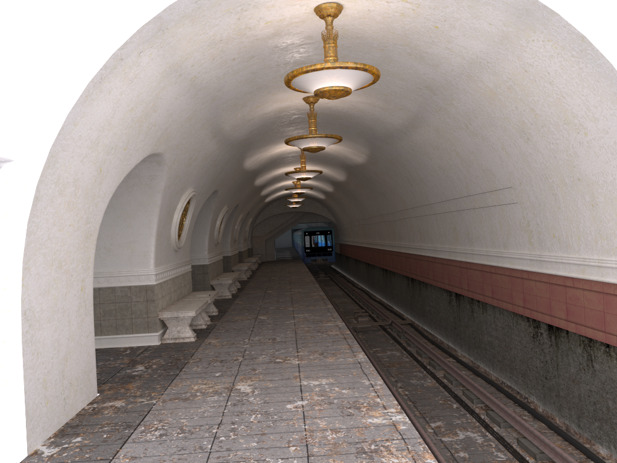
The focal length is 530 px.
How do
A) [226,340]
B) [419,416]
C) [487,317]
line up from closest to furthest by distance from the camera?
[419,416] → [226,340] → [487,317]

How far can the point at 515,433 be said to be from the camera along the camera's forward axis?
6835 mm

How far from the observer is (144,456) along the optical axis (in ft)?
13.6

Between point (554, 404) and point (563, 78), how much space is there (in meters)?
4.47

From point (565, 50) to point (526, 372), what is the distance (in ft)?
16.7

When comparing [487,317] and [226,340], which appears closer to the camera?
[226,340]

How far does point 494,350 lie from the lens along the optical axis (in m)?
9.34

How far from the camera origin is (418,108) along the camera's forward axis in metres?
8.42

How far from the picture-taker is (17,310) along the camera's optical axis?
19.4ft

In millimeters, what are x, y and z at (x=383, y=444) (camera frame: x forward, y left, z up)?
(4138, -581, -1649)

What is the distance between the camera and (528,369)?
8.03 m

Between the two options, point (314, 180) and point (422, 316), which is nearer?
point (422, 316)

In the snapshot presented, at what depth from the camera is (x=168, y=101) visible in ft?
20.1

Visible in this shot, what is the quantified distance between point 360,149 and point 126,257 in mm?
6750

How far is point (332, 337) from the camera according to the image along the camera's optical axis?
8.48m

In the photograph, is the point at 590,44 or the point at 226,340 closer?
the point at 590,44

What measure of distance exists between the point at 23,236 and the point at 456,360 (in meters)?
8.06

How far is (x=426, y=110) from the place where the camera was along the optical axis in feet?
27.2

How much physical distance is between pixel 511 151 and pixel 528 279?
1886mm

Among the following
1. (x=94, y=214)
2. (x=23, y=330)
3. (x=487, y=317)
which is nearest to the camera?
(x=23, y=330)

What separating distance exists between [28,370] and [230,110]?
5.05 meters

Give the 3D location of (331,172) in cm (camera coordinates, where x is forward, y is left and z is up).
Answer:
(1884, -80, 209)

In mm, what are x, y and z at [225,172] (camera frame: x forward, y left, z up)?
(12461, 1946, 1384)
